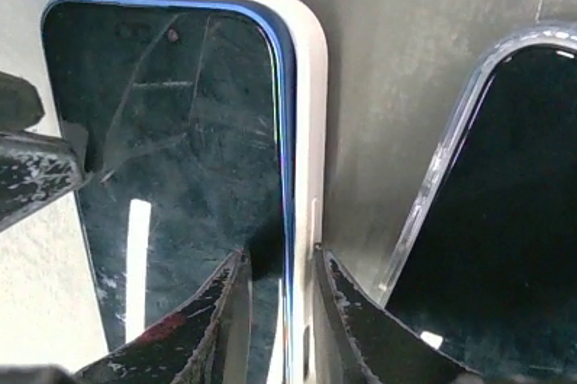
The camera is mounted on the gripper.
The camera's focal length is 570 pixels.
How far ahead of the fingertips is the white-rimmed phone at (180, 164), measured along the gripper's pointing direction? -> 0.7 inches
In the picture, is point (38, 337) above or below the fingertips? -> below
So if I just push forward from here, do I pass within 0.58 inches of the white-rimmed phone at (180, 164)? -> no
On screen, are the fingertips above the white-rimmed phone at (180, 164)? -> no
